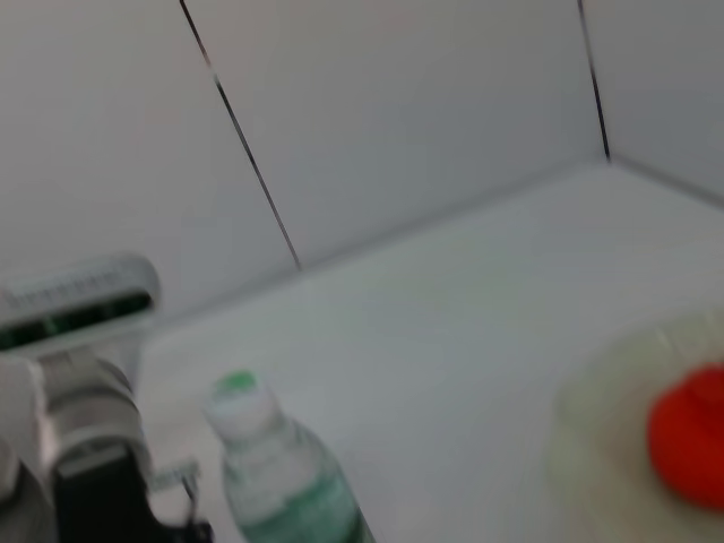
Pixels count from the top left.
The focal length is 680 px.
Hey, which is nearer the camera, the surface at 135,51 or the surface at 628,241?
The surface at 628,241.
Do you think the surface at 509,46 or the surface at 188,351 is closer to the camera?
The surface at 188,351.
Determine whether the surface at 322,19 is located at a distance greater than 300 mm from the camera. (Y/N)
Y.
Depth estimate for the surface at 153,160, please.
742 mm.
